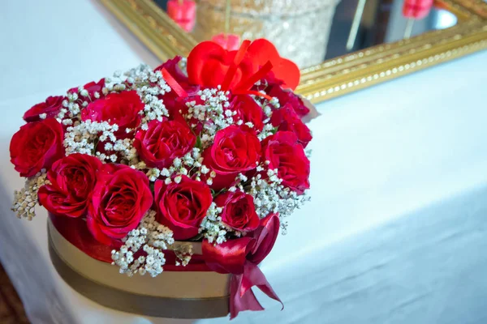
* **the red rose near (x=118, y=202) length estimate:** 6.3 centimeters
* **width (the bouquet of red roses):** 24.0 centimeters
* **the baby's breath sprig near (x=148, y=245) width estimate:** 5.1 centimeters
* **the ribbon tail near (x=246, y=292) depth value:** 66.5 centimeters
